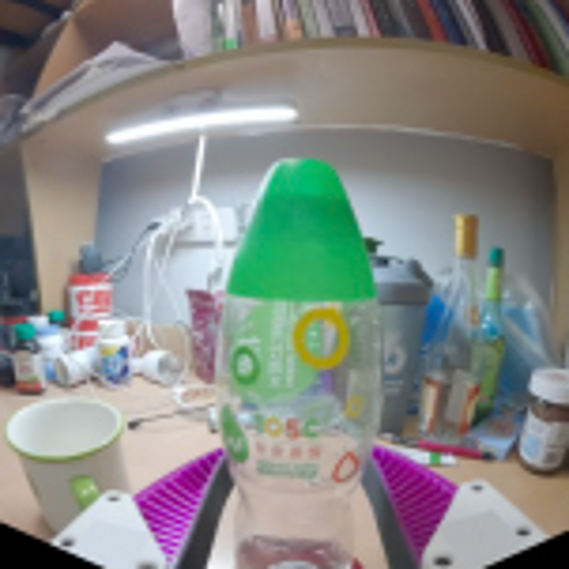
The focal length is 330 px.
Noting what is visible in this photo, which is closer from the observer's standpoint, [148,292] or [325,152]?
[325,152]

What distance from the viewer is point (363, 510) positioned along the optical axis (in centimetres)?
22.5

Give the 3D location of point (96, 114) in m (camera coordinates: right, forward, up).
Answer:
(-0.296, 0.403, 0.276)

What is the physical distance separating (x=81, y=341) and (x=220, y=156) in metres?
0.500

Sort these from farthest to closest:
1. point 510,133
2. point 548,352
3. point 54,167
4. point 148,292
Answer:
point 148,292, point 54,167, point 510,133, point 548,352

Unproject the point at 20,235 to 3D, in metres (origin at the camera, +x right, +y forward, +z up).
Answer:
(-0.686, 0.640, 0.150)

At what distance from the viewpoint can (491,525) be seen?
0.184ft

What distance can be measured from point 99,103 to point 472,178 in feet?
2.236

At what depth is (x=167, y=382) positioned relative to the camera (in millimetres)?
499

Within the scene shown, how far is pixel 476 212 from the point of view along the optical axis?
575 mm

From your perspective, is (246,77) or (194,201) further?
(194,201)

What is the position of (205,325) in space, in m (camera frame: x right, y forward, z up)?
(-0.128, 0.520, -0.065)

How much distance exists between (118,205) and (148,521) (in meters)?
0.870

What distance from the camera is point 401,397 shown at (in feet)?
1.174

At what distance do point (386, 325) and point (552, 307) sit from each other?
0.427 meters

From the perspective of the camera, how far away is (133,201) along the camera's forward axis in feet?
2.544

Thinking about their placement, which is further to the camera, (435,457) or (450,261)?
(450,261)

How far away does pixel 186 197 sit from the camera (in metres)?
0.738

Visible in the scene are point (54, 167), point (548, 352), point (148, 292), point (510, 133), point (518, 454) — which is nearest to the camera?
point (518, 454)

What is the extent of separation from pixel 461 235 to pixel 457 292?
0.219 feet

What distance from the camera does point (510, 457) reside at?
27.9 cm

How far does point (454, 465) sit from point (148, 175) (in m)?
0.860

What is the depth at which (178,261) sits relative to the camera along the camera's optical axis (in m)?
0.747
